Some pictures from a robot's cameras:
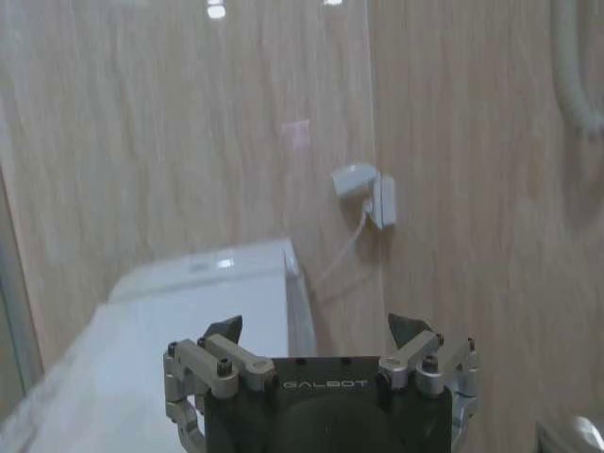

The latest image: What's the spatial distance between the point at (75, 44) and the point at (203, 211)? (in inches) 17.8 in.
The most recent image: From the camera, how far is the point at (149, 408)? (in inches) 17.4 in.
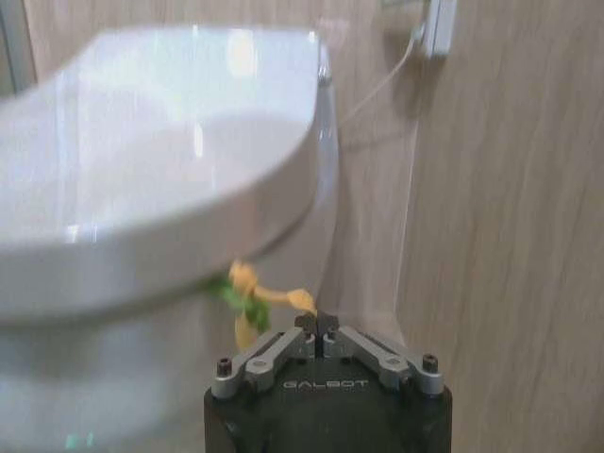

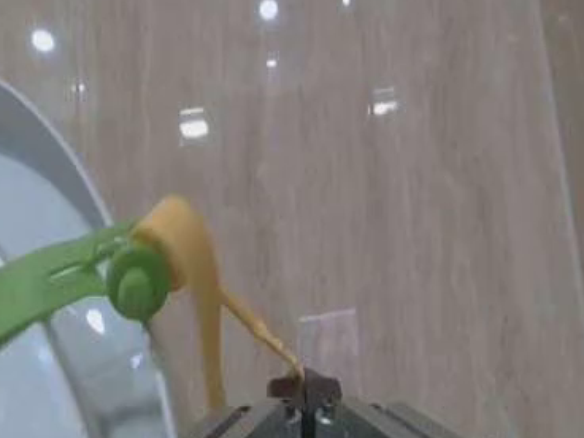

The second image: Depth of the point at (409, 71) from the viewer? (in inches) 28.1 in.
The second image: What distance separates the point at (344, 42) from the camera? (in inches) 28.2 in.
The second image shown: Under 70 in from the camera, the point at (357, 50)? Yes.
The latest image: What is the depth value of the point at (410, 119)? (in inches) 20.5 in.
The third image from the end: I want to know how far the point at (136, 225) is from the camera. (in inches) 32.3 in.
